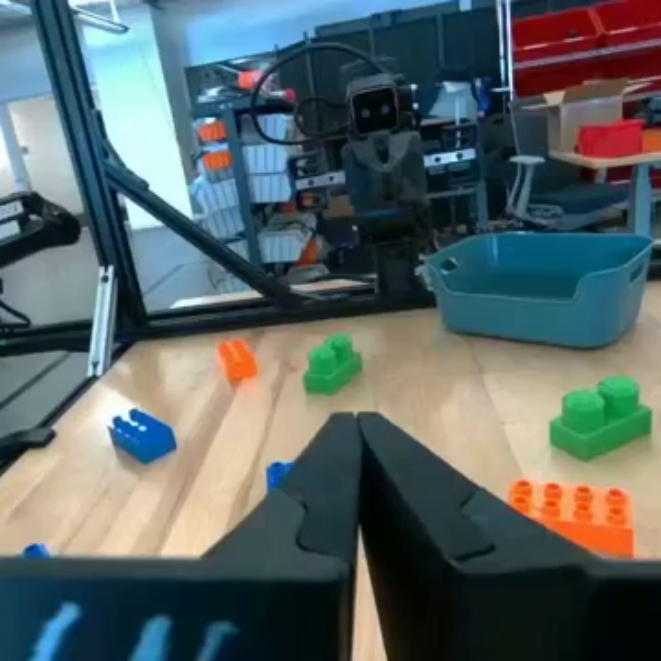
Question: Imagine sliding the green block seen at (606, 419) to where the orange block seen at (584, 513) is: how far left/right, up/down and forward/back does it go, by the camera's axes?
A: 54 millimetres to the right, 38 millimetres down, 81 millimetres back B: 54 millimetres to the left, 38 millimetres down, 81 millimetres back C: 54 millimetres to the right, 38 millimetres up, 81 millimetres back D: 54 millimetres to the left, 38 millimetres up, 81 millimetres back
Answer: B

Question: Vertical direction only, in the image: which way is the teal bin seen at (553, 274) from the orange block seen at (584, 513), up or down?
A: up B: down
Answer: A

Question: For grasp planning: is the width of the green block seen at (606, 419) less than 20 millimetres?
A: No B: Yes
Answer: A

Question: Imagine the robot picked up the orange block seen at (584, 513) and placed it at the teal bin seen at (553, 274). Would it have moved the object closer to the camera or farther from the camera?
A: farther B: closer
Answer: A

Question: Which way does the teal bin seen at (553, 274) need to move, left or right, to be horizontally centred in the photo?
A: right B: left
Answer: B

